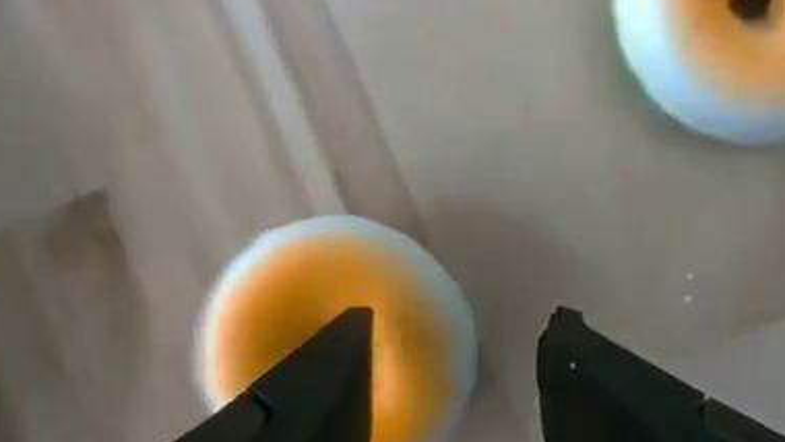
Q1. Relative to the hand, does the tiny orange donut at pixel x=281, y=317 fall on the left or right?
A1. Left!

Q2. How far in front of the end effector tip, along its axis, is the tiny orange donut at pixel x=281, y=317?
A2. Roughly 0.7 centimetres ahead of the tips.

